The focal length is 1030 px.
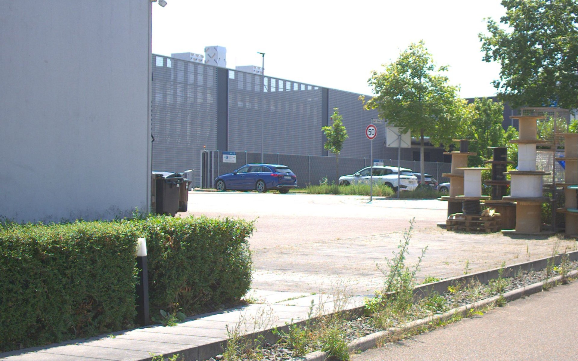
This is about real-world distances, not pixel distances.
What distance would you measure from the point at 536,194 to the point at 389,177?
1410 inches

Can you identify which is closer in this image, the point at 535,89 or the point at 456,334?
the point at 456,334

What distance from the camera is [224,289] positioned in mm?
9829

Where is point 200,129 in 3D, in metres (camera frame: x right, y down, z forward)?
(-6.16, -3.36, 73.66)

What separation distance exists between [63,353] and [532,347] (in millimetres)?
4205

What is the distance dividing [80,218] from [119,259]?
5.18ft

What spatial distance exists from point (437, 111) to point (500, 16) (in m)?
10.4

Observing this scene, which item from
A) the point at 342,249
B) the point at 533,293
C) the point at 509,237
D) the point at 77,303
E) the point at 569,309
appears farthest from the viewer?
the point at 509,237

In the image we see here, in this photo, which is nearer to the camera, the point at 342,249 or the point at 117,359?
the point at 117,359

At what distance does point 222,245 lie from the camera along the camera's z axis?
948 centimetres

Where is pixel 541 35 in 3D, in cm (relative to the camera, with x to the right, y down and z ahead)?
(887, -490, 3598)

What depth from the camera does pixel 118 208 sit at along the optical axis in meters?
10.1

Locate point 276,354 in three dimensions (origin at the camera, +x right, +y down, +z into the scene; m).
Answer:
(-0.09, 1.39, 8.12)

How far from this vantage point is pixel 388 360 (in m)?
8.56

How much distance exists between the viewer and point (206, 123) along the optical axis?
74.6 metres

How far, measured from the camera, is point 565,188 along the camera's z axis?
2343cm

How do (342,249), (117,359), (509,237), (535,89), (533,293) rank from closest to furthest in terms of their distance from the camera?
(117,359) < (533,293) < (342,249) < (509,237) < (535,89)

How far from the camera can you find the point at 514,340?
31.6ft

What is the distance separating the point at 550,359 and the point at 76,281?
3955mm

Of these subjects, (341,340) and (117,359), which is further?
(341,340)

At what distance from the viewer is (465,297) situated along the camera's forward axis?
11.8 metres

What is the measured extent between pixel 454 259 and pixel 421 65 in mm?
30043

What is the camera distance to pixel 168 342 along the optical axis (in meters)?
7.97
